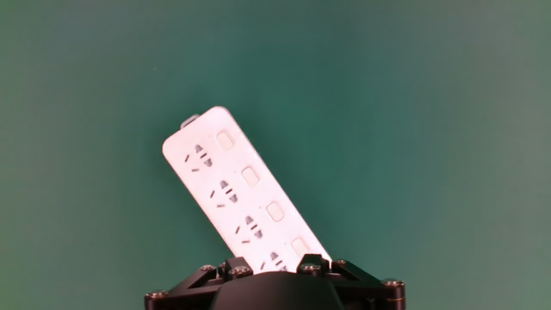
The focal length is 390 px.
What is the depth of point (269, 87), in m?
0.405
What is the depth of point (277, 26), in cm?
40.6
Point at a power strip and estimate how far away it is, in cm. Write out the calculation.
Pixel: (211, 155)
Edges: (212, 223), (274, 179)
Apparent size = √((274 - 212)² + (223 - 179)²) = 76 px
True size ≈ 7.4 cm
Depth = focal length × true size / apparent size = 390 × 7.4 / 76 = 38.0 cm
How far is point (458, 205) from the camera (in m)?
0.416
